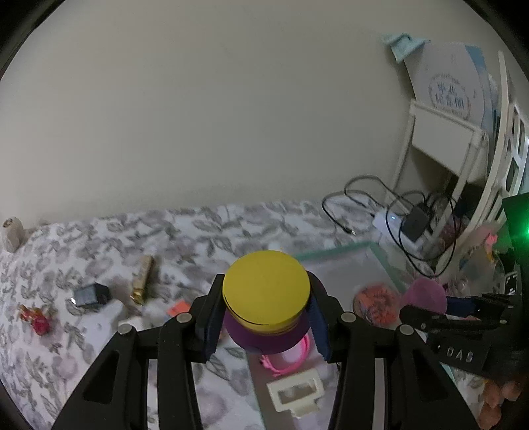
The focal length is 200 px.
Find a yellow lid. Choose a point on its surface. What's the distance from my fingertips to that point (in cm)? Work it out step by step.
Where the fingertips would meet: at (263, 280), depth ≈ 13.1 cm
Yellow lid: at (265, 287), depth ≈ 9.7 cm
Ahead = object depth - fingertip depth = 9.7 - 13.1 = -3.4 cm
Right of the fingertips ≈ 0.1 cm
Down from the fingertips ≈ -0.5 cm
Total distance = √(ahead² + right² + down²) = √((-3.4)² + 0.1² + (-0.5)²) = 3.4 cm
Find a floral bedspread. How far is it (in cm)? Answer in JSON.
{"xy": [193, 245], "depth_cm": 32.0}
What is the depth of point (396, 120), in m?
0.376
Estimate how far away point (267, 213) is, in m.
0.392
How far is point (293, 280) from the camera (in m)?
0.102
